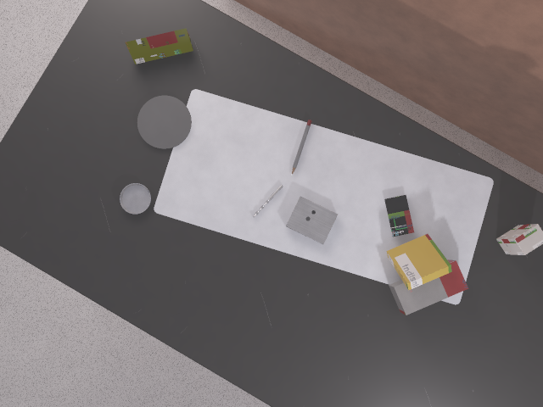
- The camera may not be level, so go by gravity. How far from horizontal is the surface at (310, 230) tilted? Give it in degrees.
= 0
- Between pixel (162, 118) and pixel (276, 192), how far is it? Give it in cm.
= 25.0
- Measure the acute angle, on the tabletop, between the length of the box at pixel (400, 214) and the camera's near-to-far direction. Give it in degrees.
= 9
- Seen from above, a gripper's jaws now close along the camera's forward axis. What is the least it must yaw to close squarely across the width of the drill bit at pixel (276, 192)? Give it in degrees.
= 48
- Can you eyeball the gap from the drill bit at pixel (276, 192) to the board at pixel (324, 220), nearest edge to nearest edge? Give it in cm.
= 3.6
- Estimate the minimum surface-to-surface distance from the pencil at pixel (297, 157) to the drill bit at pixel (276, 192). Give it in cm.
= 2.4
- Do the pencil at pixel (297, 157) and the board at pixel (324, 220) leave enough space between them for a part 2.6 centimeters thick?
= yes
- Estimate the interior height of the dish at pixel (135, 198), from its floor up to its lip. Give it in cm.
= 0.7
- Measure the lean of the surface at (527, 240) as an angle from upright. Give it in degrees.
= 90
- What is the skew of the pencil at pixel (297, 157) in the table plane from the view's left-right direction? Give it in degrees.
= 71
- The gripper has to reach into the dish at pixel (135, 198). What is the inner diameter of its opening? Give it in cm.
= 5.4
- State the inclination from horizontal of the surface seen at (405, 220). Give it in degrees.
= 0
